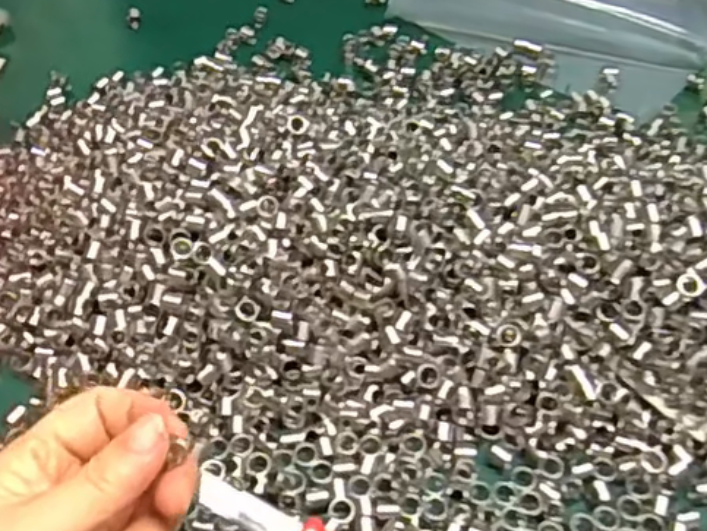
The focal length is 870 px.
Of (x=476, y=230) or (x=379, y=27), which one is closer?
(x=476, y=230)

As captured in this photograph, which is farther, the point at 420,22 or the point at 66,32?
the point at 66,32

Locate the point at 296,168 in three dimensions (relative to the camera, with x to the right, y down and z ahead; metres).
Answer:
(-0.028, -0.047, 0.421)

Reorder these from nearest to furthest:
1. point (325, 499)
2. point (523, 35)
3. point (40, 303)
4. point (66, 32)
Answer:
point (325, 499) → point (40, 303) → point (523, 35) → point (66, 32)

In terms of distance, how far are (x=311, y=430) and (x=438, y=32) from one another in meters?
0.313

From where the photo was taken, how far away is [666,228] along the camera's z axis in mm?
405

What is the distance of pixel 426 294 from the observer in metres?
0.383

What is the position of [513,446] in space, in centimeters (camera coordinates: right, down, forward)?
(6.6, 7.5, 37.2)

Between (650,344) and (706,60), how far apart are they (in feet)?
0.848

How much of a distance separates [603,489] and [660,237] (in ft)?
0.386

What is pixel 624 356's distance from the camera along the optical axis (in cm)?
38.6

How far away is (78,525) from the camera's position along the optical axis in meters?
0.262

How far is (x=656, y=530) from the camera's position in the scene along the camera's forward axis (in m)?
0.349

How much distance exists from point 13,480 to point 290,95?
298 mm

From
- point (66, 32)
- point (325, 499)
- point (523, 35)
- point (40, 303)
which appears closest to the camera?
point (325, 499)

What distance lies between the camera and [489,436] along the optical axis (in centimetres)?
37.5

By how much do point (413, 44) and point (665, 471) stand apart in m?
0.314

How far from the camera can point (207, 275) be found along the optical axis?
38.5cm

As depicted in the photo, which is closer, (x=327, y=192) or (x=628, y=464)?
(x=628, y=464)

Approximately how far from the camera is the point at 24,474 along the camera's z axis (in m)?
0.280

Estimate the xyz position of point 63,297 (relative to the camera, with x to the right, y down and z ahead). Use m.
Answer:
(-0.132, 0.014, 0.392)

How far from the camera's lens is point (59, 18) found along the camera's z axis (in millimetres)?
752

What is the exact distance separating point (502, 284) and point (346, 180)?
0.089m
